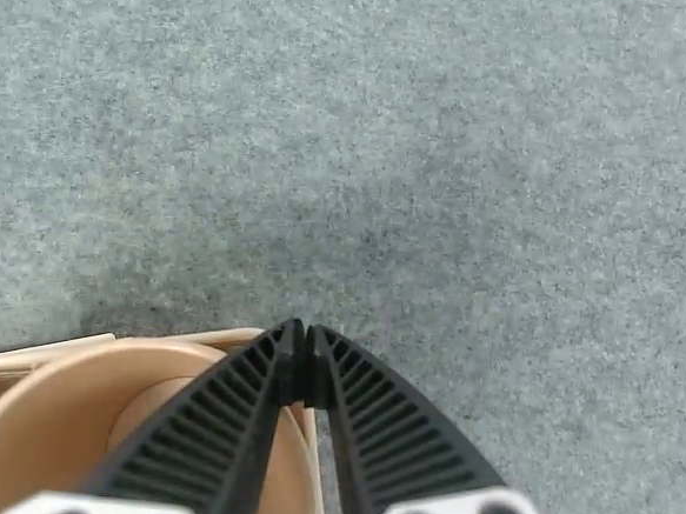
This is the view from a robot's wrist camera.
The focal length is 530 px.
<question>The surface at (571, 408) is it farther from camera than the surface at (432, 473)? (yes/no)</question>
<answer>yes</answer>
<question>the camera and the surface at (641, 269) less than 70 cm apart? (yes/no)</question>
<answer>yes</answer>
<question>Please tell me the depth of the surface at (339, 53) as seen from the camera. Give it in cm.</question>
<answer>33.3</answer>
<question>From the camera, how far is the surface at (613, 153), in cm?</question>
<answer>36.0</answer>
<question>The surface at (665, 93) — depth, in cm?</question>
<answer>37.5</answer>
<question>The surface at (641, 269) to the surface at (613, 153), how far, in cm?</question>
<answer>7.9</answer>
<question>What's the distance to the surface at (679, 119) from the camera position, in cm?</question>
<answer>37.4</answer>
